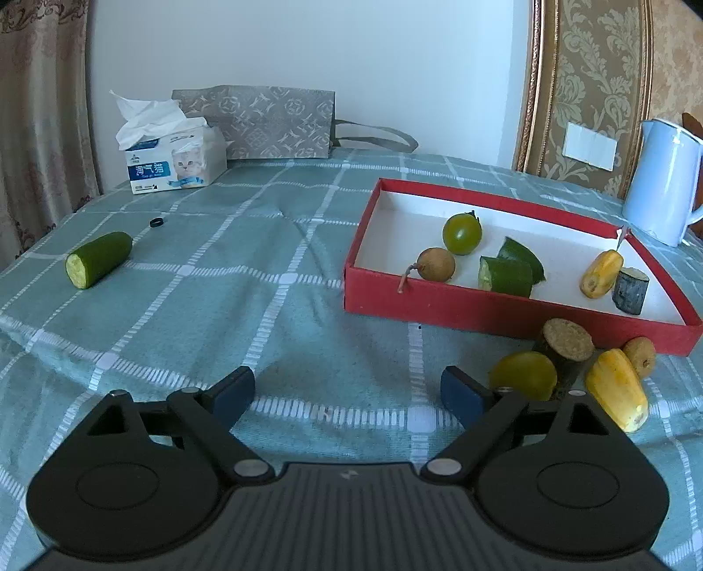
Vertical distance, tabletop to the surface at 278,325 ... 0.0 inches.
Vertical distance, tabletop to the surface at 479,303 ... 1.0 inches.
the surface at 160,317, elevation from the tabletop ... 0.0 inches.
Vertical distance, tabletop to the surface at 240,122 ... 2.8 inches.
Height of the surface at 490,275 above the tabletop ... 1.1 inches.
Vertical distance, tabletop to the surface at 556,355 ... 1.1 inches.
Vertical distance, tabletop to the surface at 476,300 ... 1.0 inches.
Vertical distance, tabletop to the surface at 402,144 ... 0.7 inches.
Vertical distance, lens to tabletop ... 5.3 inches.
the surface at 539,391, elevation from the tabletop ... 1.0 inches.
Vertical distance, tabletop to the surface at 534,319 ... 0.7 inches.
